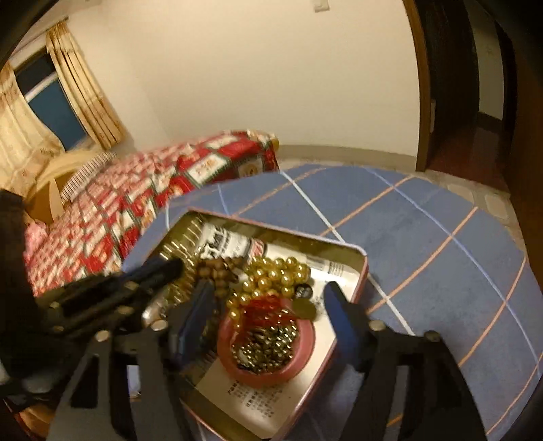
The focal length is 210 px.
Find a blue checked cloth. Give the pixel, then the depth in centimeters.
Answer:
(425, 244), 14.7 centimeters

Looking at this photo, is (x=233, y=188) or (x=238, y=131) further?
(x=238, y=131)

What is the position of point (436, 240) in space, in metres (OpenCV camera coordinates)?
(0.158, 0.008, 0.143)

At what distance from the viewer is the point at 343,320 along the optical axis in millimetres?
82

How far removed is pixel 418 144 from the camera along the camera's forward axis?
2.935 ft

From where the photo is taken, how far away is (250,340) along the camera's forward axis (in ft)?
0.47

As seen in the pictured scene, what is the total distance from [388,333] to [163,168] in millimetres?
567

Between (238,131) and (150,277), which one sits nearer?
(150,277)

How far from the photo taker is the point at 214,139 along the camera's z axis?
54.9cm

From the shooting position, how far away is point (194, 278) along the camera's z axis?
0.535 ft

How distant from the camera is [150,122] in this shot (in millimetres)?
1844

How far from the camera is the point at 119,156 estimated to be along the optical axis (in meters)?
1.69

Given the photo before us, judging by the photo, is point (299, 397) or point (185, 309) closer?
point (185, 309)

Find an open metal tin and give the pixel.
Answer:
(356, 281)

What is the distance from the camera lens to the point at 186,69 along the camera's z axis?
120.9 centimetres

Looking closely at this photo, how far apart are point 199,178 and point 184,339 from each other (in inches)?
14.34

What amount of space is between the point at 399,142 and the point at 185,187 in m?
1.20

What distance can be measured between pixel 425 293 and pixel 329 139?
1316 millimetres

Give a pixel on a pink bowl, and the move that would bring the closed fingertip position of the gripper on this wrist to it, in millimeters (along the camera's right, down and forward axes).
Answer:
(305, 342), offset (28, 44, 5)

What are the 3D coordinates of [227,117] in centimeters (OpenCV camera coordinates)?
(-30.3, -91.8, 147.6)
